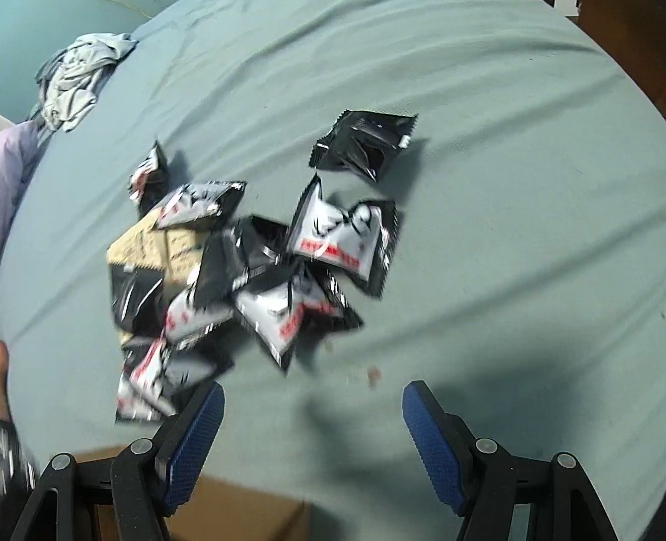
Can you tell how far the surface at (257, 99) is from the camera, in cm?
23.7 cm.
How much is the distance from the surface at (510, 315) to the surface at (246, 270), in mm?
145 mm.
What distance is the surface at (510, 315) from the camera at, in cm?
14.7 cm.
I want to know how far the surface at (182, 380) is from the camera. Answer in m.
0.164 m.
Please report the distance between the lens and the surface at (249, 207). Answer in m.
0.203 m.
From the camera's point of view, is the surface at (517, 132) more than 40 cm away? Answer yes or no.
No.
